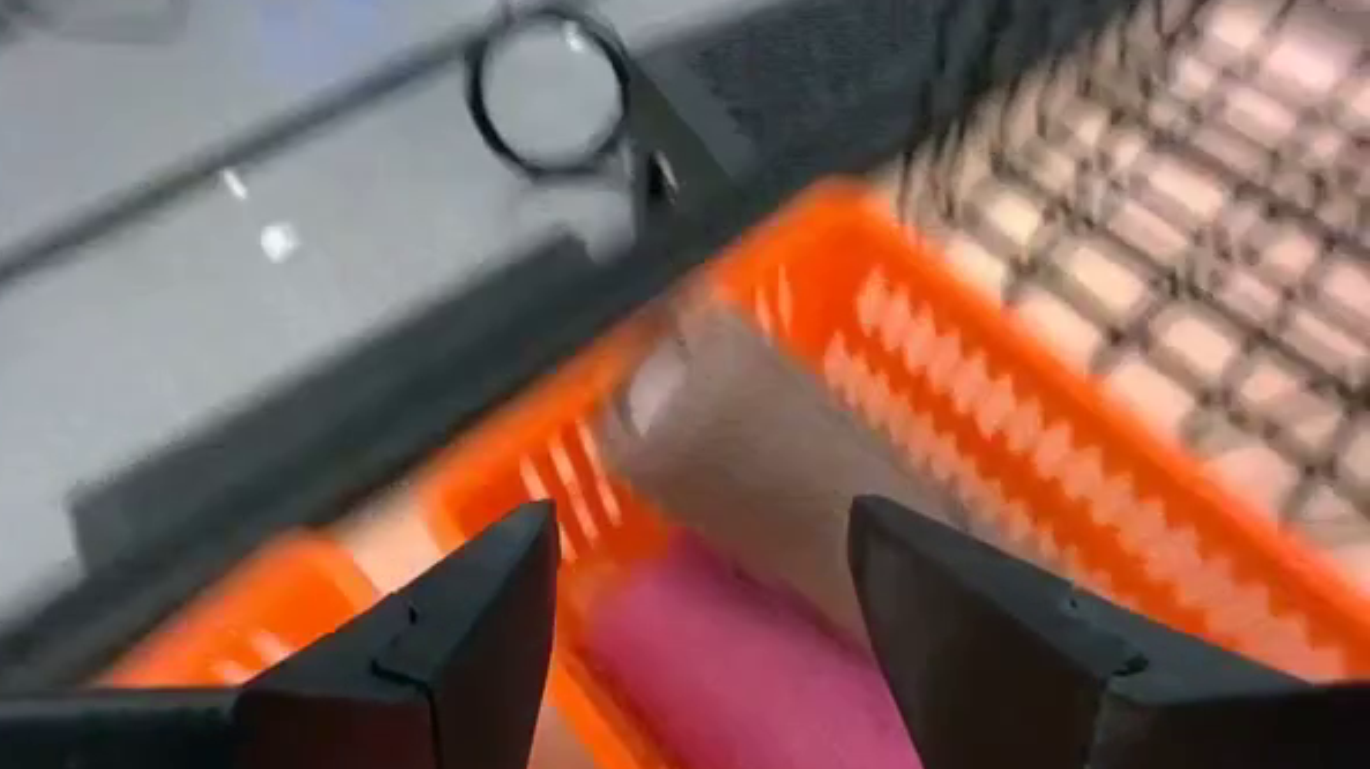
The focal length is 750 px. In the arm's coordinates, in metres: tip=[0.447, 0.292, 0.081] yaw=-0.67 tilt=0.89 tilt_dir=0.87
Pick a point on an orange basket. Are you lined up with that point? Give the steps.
Orange basket: pixel (1050, 460)
Where the gripper would land, going straight down: (686, 589)
Error right in the picture ~ 0.080 m
Error up in the picture ~ 0.030 m
Picture right, in the arm's axes = (cos(yaw), sin(yaw)) = (cos(-0.67), sin(-0.67)) = (0.784, -0.621)
Picture up, in the arm's axes = (-sin(yaw), cos(yaw)) = (0.621, 0.784)
Move = error right * picture right + error up * picture up = 0.080 * (0.784, -0.621) + 0.030 * (0.621, 0.784) = (0.081, -0.026) m
Target = tip + move = (0.447, 0.292) + (0.081, -0.026) = (0.528, 0.266) m
Length of the move = sqrt(0.081**2 + (-0.026)**2) = 0.085 m
Lined up (within 0.02 m)? 0.085 >= 0.02, so no
